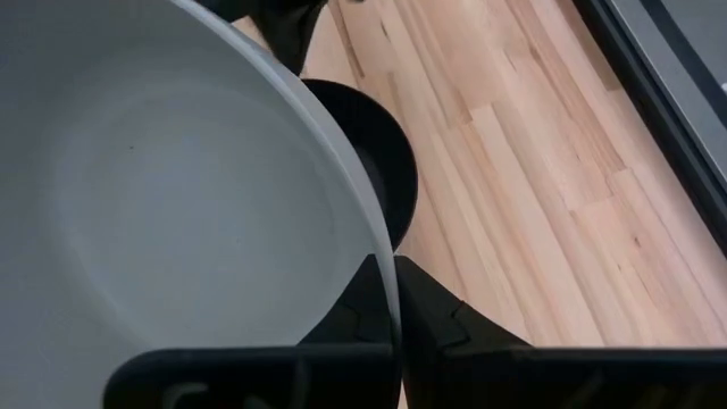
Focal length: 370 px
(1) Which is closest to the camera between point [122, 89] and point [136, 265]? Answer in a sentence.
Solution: From the camera's viewpoint, the closer of point [122, 89] and point [136, 265] is point [122, 89].
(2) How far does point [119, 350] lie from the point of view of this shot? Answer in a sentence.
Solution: The depth of point [119, 350] is 14.3 centimetres.
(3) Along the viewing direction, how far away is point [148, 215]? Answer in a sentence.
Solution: From the viewpoint of this photo, point [148, 215] is 13.8 centimetres away.
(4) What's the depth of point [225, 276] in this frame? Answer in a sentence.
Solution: The distance between the lens and point [225, 276] is 13.9 centimetres.
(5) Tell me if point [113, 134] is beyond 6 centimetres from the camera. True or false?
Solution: true
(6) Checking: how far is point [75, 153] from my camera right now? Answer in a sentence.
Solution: From the lens, point [75, 153] is about 13.4 centimetres away.
